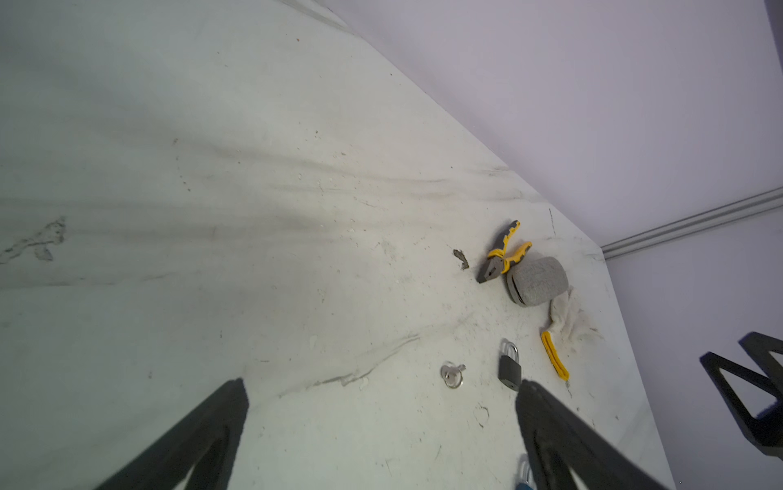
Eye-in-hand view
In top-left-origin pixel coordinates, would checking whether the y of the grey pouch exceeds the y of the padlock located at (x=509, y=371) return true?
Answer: No.
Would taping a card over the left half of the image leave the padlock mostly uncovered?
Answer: Yes.
